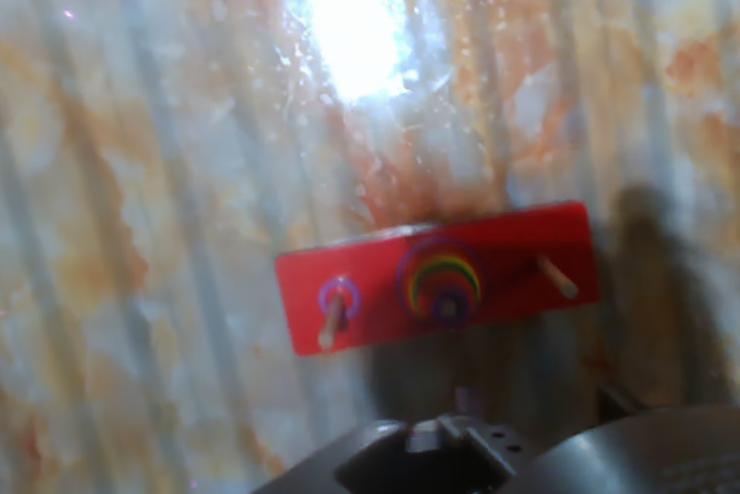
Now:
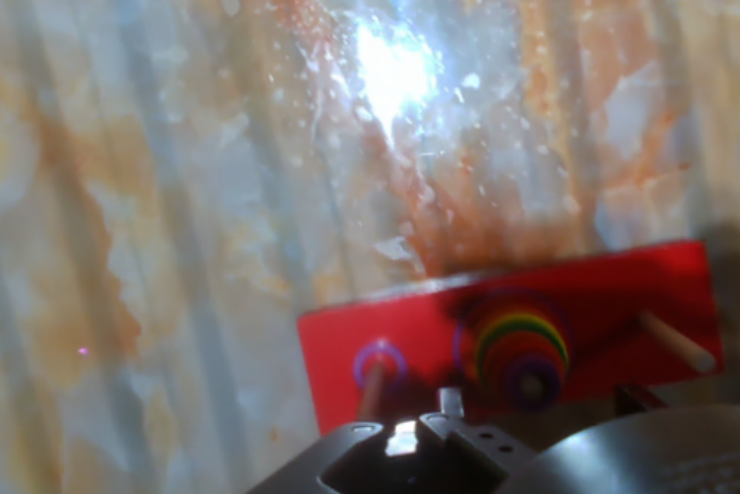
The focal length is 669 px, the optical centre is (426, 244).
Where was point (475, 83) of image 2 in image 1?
[414, 77]
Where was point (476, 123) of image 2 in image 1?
[415, 108]
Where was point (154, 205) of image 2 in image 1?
[159, 170]
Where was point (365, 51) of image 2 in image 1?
[327, 49]
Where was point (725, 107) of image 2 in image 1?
[606, 99]
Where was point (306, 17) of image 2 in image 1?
[280, 21]
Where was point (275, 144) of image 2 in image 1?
[255, 123]
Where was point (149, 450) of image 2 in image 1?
[157, 363]
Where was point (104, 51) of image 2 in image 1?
[116, 45]
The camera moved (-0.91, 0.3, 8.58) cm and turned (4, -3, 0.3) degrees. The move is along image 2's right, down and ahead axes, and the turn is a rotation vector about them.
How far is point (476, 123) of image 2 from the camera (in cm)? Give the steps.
Match in image 1: (415, 108)
Lens distortion: small
Corrected for the turn = (415, 108) rotated by (-4, 3, -0.3) degrees = (449, 156)
Disparity in y = 156 - 123 = 33 px
Pixels from centre = 156 - 244 = -88 px
Depth = (focal length * move down - pixels from centre * move ahead) / disparity = (669 * 0.3 - (-88) * 8.58) / 33 = (200.7 - (-755.04)) / 33 = 955.74 / 33 = 29.0 cm
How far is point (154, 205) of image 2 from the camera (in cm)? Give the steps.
Match in image 1: (159, 170)
Lens distortion: small
Corrected for the turn = (159, 170) rotated by (-4, 3, -0.3) degrees = (200, 219)
Disparity in x = 200 - 154 = 46 px
Pixels from centre = 200 - 426 = -226 px
Depth = (focal length * move right - pixels from centre * move ahead) / disparity = (669 * (-0.91) - (-226) * 8.58) / 46 = (-608.79 - (-1939.08)) / 46 = 1330.29 / 46 = 28.9 cm
